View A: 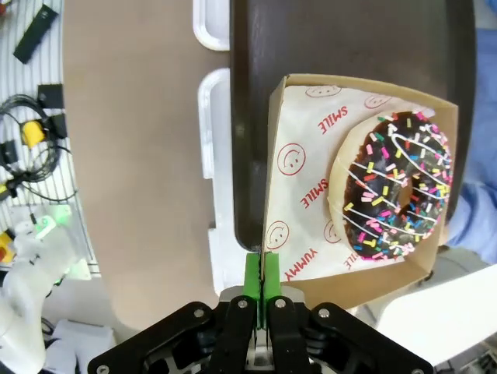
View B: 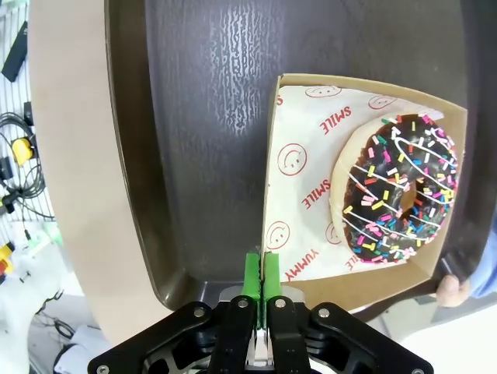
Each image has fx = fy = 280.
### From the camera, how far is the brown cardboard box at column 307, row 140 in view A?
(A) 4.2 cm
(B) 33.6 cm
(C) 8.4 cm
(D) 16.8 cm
D

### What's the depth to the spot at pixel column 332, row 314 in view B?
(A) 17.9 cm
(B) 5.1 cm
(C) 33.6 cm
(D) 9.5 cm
D

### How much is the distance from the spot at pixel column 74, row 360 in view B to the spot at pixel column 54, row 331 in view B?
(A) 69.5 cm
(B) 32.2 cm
A

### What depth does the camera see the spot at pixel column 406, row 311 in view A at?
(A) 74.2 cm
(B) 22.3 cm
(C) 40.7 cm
A

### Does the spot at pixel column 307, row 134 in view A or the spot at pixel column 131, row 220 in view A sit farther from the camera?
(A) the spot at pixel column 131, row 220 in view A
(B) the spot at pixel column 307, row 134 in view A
A

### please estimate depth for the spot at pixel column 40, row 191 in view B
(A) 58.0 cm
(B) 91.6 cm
A

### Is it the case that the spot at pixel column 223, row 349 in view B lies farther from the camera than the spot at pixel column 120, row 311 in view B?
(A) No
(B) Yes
A

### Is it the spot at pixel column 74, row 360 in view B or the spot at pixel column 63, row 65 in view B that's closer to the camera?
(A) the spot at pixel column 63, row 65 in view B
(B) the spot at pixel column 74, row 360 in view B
A

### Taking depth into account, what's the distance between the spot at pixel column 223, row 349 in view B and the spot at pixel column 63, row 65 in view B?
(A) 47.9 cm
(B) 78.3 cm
A

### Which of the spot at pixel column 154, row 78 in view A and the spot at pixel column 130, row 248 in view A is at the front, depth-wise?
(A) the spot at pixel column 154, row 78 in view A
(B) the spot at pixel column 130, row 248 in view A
A

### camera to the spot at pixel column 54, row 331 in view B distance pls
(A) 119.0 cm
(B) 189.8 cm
B

